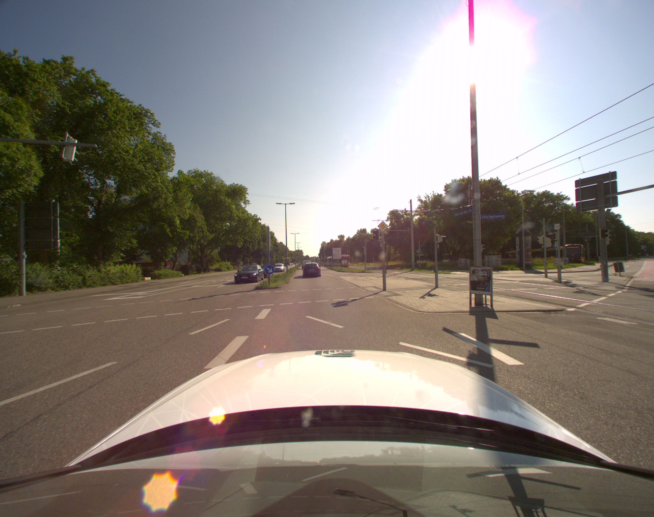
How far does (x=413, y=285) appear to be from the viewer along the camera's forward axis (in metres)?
15.1

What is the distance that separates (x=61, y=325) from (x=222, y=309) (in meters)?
4.01

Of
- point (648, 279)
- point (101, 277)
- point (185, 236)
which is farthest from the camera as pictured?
point (185, 236)

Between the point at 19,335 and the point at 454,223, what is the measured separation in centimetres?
5656

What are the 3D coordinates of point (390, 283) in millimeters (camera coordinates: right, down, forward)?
(3964, 1740, 16442)

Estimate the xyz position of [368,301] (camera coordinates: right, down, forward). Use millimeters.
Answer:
(1372, 1610, 9073)

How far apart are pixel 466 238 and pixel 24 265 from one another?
6059 centimetres

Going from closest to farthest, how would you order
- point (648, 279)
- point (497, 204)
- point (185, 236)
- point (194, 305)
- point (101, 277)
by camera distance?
point (194, 305), point (648, 279), point (101, 277), point (185, 236), point (497, 204)

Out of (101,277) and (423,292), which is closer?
(423,292)

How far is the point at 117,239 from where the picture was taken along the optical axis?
2238 cm

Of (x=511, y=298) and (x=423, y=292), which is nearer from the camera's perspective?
(x=511, y=298)

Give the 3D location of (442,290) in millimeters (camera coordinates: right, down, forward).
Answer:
(5545, 1638, 12202)

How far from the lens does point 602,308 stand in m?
7.60

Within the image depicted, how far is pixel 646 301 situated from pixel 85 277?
103ft

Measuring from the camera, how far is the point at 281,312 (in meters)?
7.30

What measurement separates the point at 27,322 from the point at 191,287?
983 cm

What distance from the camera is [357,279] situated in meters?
20.2

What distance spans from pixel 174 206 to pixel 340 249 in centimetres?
3330

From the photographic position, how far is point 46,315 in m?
8.36

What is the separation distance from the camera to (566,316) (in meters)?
6.49

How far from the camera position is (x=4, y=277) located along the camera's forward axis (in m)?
13.8

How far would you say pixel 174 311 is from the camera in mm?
7981

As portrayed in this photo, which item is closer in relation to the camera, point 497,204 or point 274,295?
point 274,295
